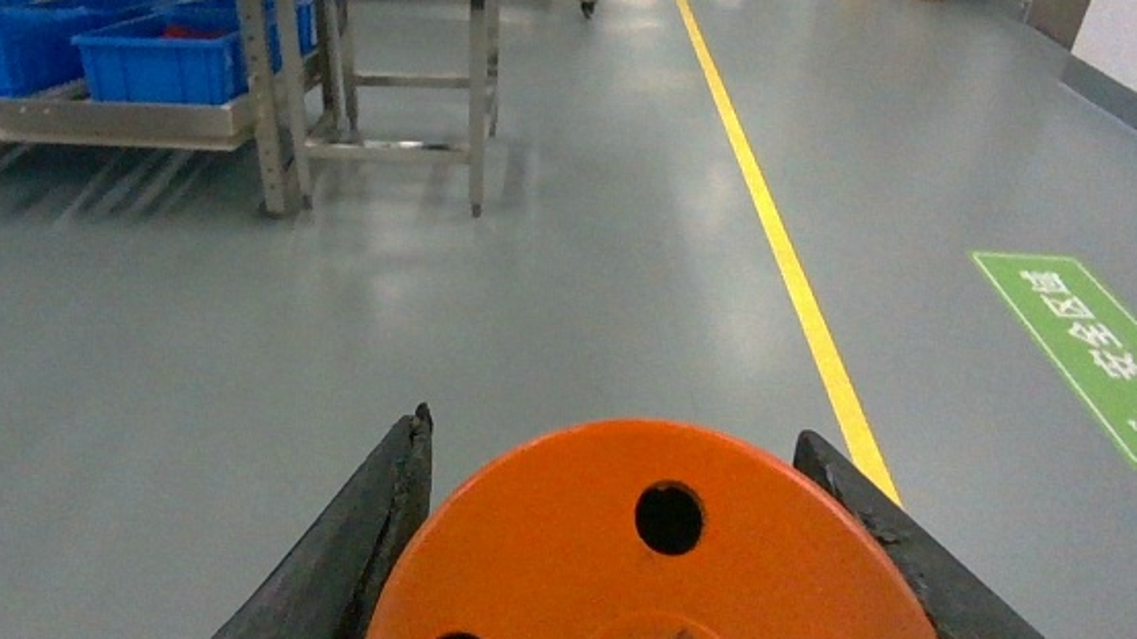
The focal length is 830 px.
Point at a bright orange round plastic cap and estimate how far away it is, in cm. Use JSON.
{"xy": [638, 576], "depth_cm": 6.7}
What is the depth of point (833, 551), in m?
0.07
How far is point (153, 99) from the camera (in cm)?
196.5
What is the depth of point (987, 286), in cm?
204.1
